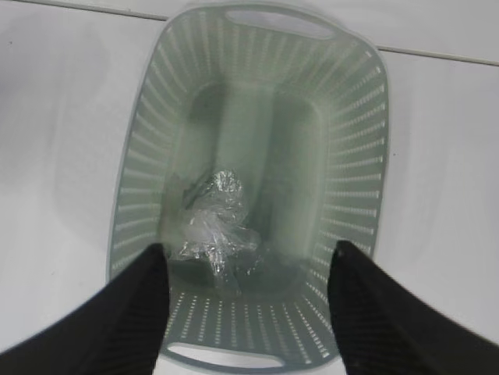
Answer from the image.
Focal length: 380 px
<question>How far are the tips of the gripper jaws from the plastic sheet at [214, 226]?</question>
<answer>Approx. 0.156 metres.</answer>
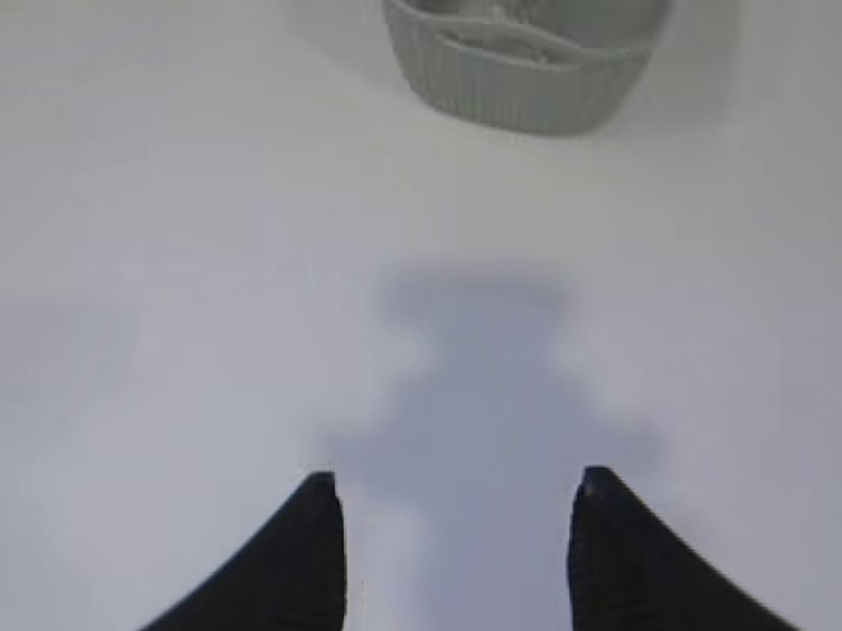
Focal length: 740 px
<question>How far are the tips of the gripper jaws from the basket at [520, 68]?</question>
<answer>Approx. 0.298 metres.</answer>
